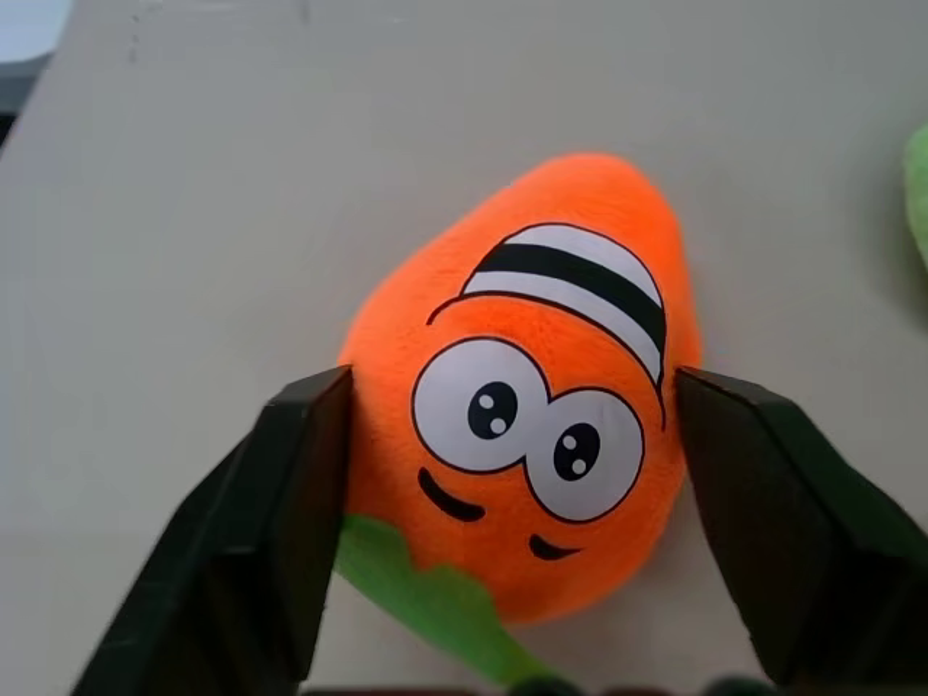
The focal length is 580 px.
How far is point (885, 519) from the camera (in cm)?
6.2
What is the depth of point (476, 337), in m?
0.094
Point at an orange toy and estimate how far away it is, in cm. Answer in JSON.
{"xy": [514, 355], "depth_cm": 9.3}
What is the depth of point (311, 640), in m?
0.075
